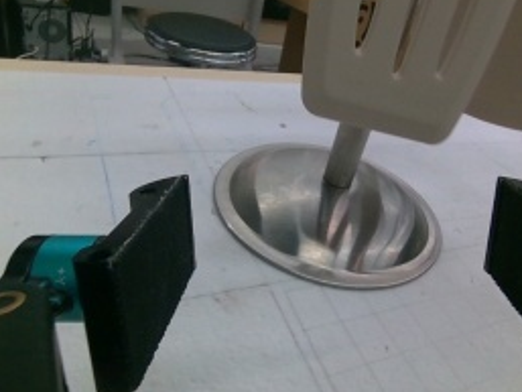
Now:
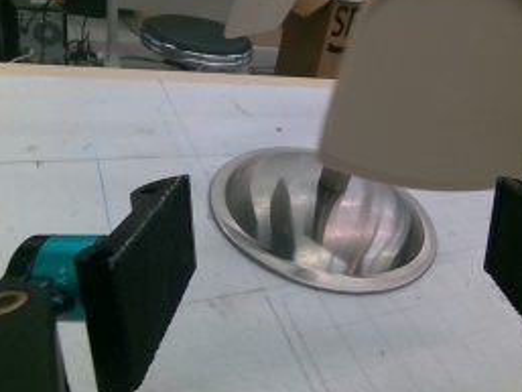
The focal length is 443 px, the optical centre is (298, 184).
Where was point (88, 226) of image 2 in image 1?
[92, 221]
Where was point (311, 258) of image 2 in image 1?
[316, 254]
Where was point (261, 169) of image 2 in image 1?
[265, 165]
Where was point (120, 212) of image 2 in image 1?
[123, 210]
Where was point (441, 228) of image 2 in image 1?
[446, 224]
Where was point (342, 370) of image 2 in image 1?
[346, 365]
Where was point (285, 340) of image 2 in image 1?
[289, 334]
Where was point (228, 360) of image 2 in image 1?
[233, 354]
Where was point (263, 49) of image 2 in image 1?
[266, 47]
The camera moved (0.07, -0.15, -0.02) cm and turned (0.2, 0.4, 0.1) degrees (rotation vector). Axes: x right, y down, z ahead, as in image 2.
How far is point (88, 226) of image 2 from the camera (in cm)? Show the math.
Match in image 1: (92, 221)
Lens distortion: small
Corrected for the turn = (92, 221) rotated by (-0.2, -0.4, -0.1) degrees = (88, 223)
Disparity in y = 223 − 226 = -3 px, too small to triangulate
Estimated depth ≈ 22.9 cm
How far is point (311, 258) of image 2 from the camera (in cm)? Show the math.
Match in image 1: (316, 254)
Lens distortion: small
Corrected for the turn = (316, 254) rotated by (-0.2, -0.4, -0.1) degrees = (313, 256)
Disparity in x = 313 − 311 = 2 px, too small to triangulate
Estimated depth ≈ 24.0 cm
